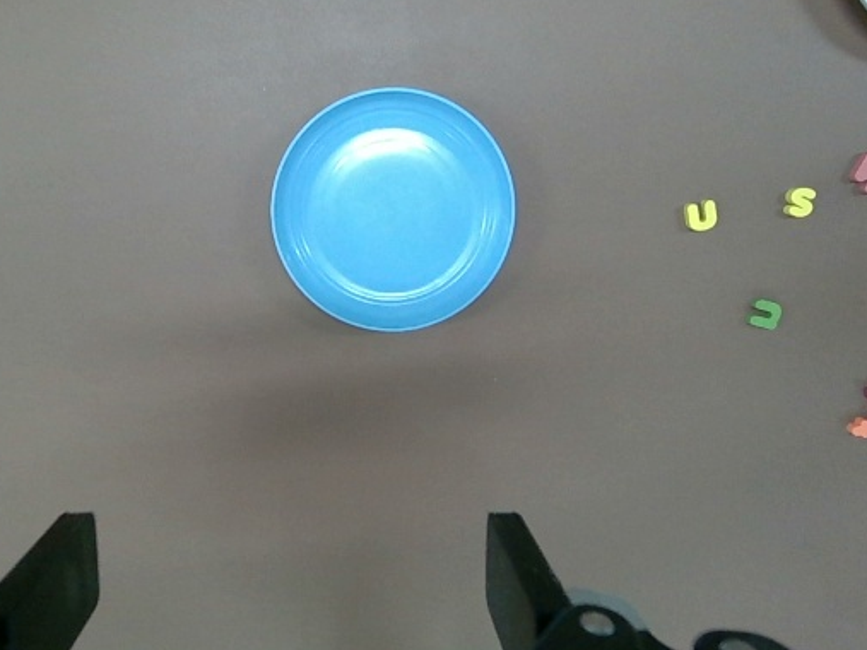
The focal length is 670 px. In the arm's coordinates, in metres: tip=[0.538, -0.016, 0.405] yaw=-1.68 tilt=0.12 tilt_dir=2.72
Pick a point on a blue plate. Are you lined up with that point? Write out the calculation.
Blue plate: at (394, 207)
Where the gripper would land: (340, 253)
Gap right in the image ~ 0.045 m
Gap up in the image ~ 0.038 m
Image right, in the arm's axes = (cos(yaw), sin(yaw)) = (cos(-1.68), sin(-1.68)) = (-0.109, -0.994)
Image up, in the arm's axes = (-sin(yaw), cos(yaw)) = (0.994, -0.109)
Move = gap right * image right + gap up * image up = 0.045 * (-0.109, -0.994) + 0.038 * (0.994, -0.109) = (0.033, -0.049) m
Goal = tip + move = (0.538, -0.016) + (0.033, -0.049) = (0.571, -0.065) m
Distance to move = sqrt(0.033**2 + (-0.049)**2) = 0.059 m
Lined up (within 0.02 m)? 0.059 >= 0.02, so no
